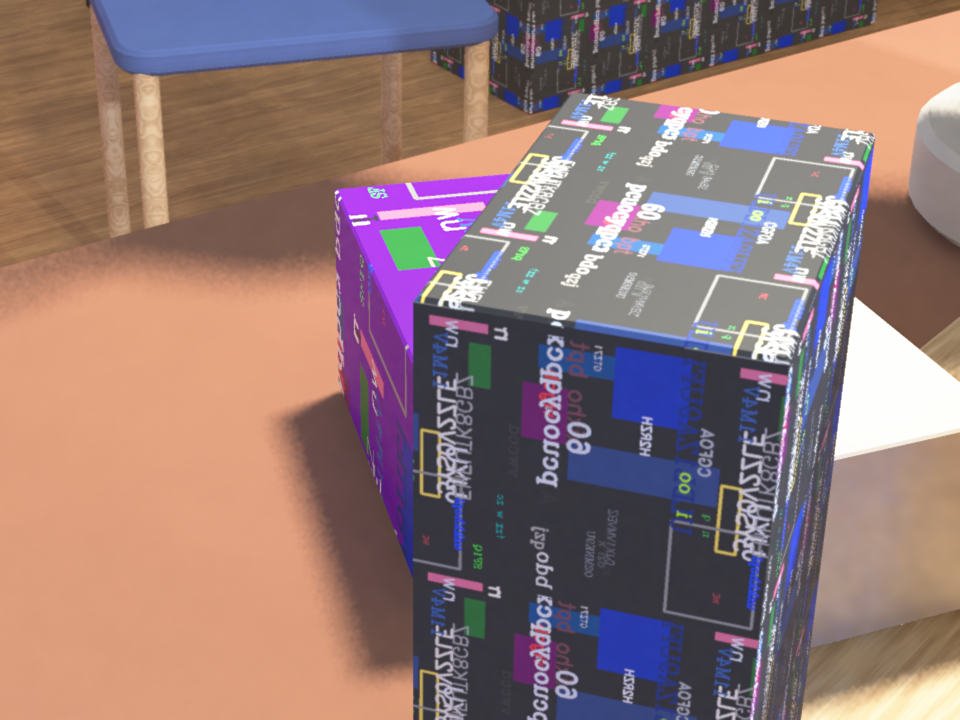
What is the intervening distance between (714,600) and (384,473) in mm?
260

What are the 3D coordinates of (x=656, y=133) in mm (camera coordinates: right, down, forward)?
(34, -44, 379)

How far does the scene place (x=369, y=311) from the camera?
22.57 inches

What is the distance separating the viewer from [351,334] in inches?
24.01

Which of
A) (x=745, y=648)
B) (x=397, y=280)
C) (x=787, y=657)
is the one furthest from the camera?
(x=397, y=280)

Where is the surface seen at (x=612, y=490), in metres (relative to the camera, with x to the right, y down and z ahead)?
(0.022, 0.022, 0.324)

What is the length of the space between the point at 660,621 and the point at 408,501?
218 mm

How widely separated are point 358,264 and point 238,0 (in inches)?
67.88

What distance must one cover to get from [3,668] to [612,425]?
26.0 cm

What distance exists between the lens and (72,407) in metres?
0.636

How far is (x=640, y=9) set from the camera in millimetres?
3195

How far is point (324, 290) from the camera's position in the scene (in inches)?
27.97

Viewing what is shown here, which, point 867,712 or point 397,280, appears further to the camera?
point 397,280

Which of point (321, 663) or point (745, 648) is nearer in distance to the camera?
point (745, 648)

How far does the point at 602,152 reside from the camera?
37.1 centimetres

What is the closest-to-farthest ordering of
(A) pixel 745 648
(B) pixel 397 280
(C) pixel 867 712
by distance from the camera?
1. (A) pixel 745 648
2. (C) pixel 867 712
3. (B) pixel 397 280

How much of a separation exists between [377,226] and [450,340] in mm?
272

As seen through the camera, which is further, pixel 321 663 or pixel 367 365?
pixel 367 365

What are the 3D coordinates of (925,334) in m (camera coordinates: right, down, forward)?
(0.158, -0.009, 0.689)

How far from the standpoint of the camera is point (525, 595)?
0.340 m

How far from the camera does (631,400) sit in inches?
12.38

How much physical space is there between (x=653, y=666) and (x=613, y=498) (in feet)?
0.113

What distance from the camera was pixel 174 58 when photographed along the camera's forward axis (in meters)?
2.108
